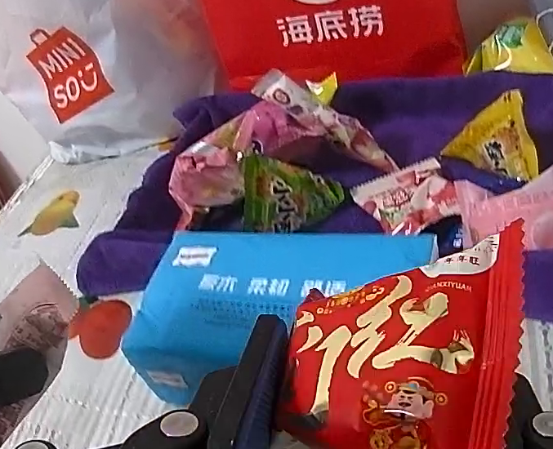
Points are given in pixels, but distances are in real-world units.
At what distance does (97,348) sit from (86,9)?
0.29 metres

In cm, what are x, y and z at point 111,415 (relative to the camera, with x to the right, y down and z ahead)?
(-10.7, 11.9, 28.8)

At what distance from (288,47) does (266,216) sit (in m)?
0.19

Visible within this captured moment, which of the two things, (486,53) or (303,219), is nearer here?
(303,219)

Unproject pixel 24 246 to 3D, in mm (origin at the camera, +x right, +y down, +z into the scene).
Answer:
(-257, 24, 463)

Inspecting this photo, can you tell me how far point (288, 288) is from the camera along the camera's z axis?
24.1 cm

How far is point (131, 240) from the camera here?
1.166 ft

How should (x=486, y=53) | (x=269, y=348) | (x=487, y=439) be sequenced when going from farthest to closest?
(x=486, y=53) > (x=269, y=348) > (x=487, y=439)

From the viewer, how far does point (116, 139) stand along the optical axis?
1.737 feet

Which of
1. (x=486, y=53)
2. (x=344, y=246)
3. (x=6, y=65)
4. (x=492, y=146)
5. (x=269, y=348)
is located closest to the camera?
(x=269, y=348)

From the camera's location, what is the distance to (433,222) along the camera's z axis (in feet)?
0.97

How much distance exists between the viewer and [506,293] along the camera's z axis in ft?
0.28

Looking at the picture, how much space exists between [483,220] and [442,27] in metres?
0.21

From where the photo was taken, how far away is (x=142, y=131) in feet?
1.68

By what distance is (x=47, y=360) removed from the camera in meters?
0.17

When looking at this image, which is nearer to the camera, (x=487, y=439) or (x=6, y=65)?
(x=487, y=439)

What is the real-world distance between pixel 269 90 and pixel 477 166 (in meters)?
0.16

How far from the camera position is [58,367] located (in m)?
0.17

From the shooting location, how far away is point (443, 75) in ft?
1.36

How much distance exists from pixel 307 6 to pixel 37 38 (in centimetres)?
27.5

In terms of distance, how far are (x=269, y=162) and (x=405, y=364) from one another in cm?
25.4

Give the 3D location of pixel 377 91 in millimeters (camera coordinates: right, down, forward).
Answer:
(87, -117, 423)

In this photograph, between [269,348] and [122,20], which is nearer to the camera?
[269,348]
